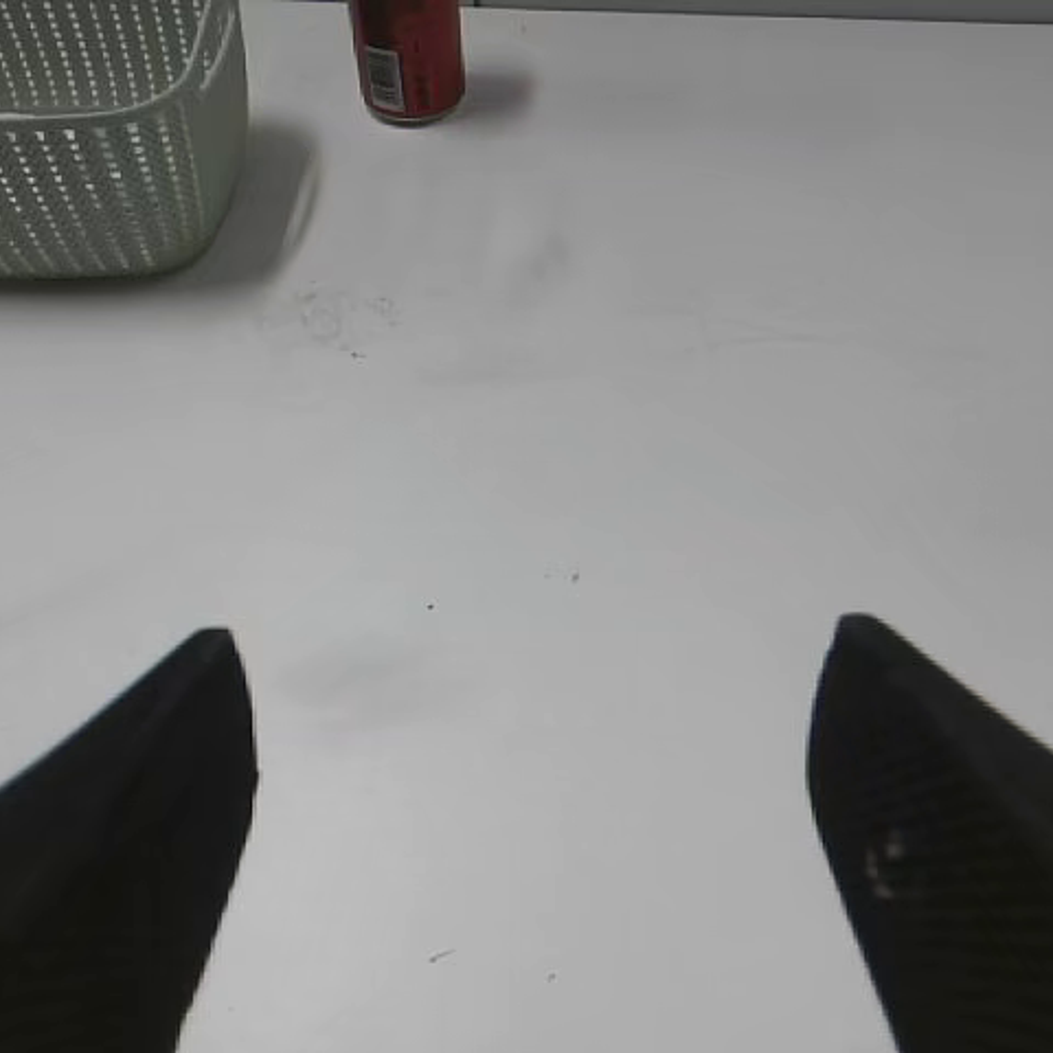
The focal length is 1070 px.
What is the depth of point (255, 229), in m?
0.517
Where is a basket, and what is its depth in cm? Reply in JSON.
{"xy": [29, 137], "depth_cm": 40.6}
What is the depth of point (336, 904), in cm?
31.1
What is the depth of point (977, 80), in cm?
59.6
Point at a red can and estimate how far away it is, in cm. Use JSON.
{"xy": [404, 38], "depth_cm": 52.3}
